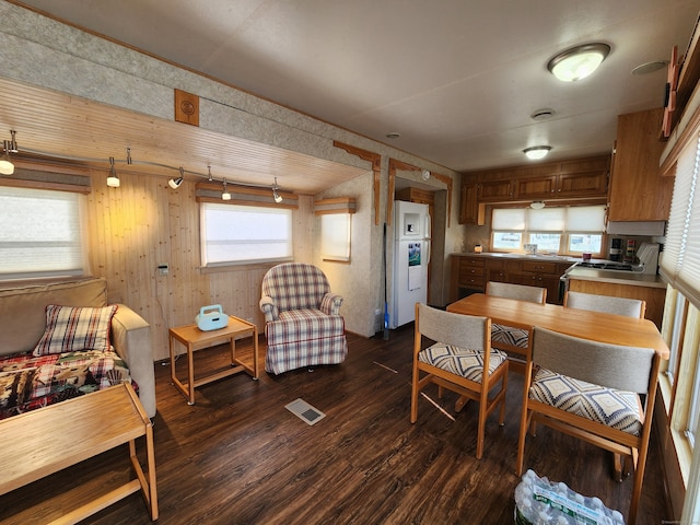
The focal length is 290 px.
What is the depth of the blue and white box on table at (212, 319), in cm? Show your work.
Edges: (195, 317), (228, 317)
True size ≈ 30.3 cm
Size in the image = 228 - 195 = 33 px
Depth = focal length × true size / size in the image = 290 × 30.3 / 33 = 266.3 cm
